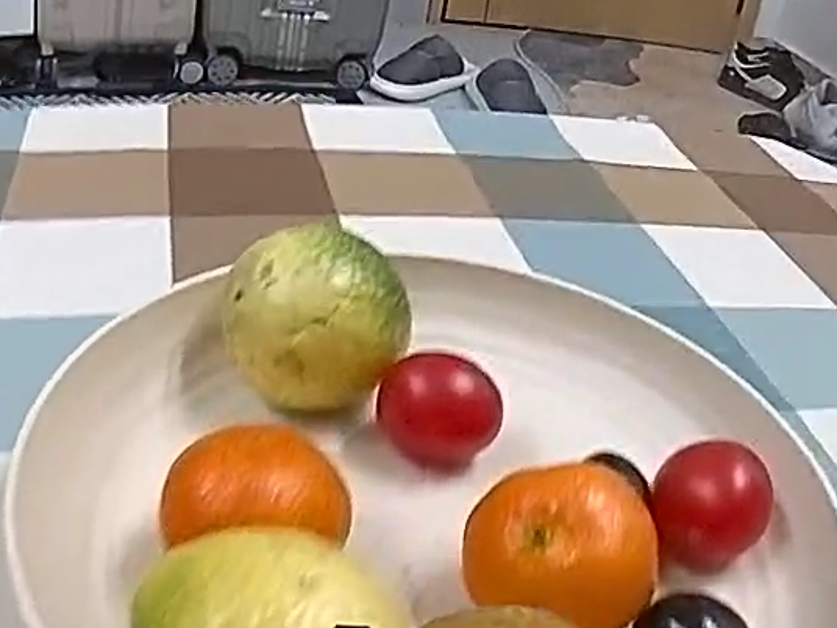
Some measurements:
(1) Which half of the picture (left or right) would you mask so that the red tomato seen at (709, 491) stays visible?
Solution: left
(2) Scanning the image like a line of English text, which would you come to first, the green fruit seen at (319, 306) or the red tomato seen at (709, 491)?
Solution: the green fruit
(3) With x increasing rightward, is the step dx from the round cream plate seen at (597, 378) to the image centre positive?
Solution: no
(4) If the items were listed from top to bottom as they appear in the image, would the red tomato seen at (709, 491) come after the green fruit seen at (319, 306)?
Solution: yes
